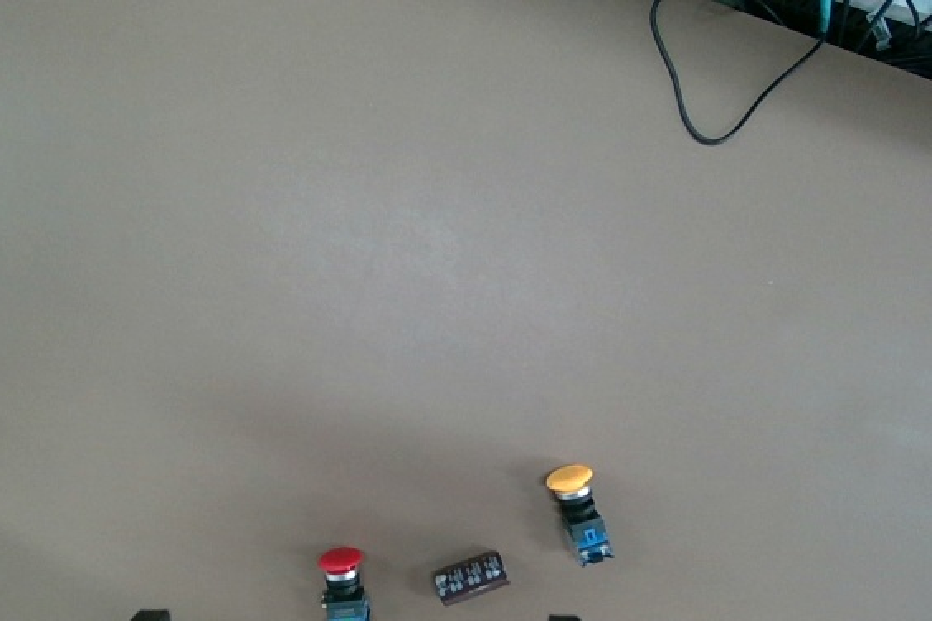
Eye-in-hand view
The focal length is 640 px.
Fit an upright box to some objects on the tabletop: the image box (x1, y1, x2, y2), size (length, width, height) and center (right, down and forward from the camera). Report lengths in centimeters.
1. black rectangular module: [433, 552, 509, 606]; [6.2, 3.0, 2.2]; [0.4, 23.1, 53.7] cm

